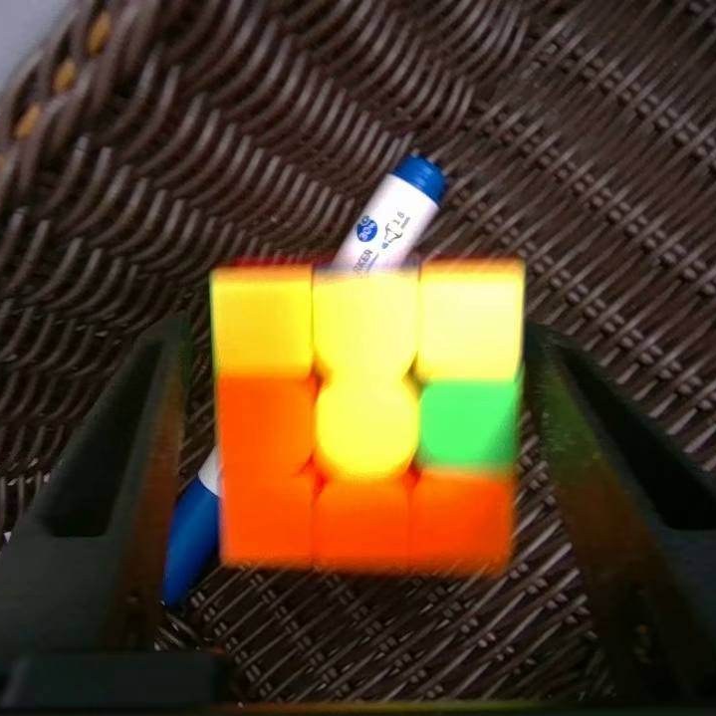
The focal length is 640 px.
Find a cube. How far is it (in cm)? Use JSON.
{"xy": [471, 290], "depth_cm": 12.3}
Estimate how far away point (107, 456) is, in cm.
9.6
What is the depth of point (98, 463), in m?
0.095
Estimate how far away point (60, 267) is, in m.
0.137
